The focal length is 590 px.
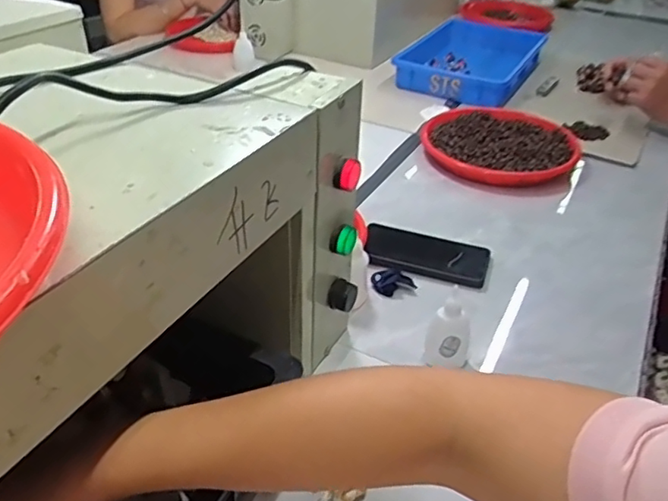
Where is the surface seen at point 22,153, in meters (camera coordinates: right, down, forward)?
(-0.153, -0.047, 0.290)

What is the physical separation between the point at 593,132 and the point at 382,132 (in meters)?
0.379

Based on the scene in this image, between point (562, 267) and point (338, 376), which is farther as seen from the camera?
point (562, 267)

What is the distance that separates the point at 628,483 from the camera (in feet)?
0.824

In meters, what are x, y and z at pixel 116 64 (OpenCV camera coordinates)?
(-0.182, -0.156, 0.495)

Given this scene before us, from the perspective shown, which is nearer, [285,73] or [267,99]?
[267,99]

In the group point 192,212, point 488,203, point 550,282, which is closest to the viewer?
point 192,212

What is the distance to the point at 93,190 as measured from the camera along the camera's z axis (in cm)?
32.9

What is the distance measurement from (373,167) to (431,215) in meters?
0.299

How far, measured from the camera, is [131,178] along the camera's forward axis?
1.108 ft

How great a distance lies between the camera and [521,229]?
852 mm

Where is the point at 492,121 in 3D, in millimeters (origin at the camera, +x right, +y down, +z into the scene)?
(286, -233, 1069)

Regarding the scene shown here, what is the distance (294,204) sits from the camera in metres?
0.446

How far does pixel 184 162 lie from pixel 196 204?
0.040 meters

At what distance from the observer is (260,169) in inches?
15.26

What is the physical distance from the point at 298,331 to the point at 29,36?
42.9cm

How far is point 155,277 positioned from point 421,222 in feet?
1.919

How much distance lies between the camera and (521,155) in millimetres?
972

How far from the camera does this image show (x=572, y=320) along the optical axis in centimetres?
66.5

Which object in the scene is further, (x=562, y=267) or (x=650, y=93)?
(x=650, y=93)

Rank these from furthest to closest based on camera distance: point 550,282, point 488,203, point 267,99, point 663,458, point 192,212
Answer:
point 488,203
point 550,282
point 267,99
point 192,212
point 663,458

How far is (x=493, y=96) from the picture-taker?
1.163m

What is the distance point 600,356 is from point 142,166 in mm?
503
